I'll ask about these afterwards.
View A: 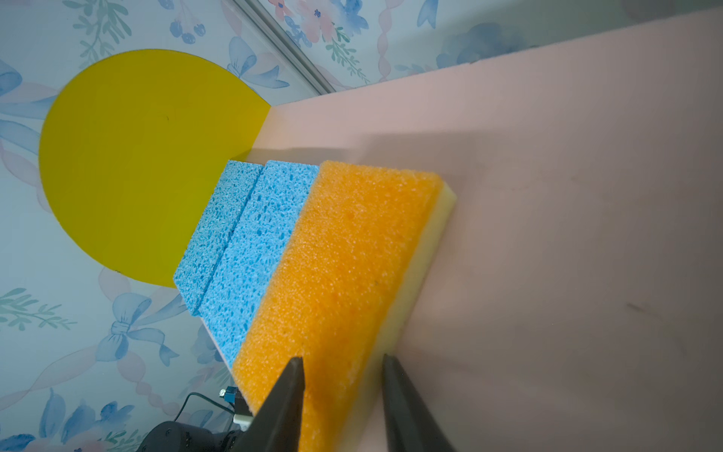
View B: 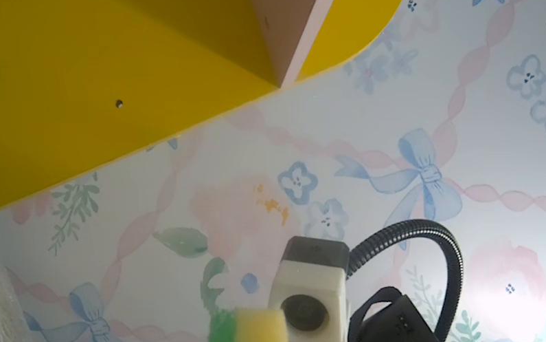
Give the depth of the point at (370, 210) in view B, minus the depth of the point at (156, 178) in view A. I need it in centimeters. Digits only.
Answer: 53.6
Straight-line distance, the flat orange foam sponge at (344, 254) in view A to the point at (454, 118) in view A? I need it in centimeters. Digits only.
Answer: 8.0
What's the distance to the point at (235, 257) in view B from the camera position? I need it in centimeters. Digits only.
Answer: 72.9
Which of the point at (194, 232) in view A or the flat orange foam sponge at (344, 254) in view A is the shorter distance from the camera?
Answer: flat orange foam sponge at (344, 254) in view A
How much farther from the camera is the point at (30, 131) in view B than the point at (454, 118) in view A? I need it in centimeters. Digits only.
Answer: 24.0
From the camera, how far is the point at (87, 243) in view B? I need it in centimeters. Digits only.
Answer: 71.4
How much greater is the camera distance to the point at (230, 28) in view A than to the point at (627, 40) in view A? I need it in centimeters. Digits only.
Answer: 45.4
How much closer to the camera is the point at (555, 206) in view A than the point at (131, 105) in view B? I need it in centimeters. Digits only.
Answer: 28.9
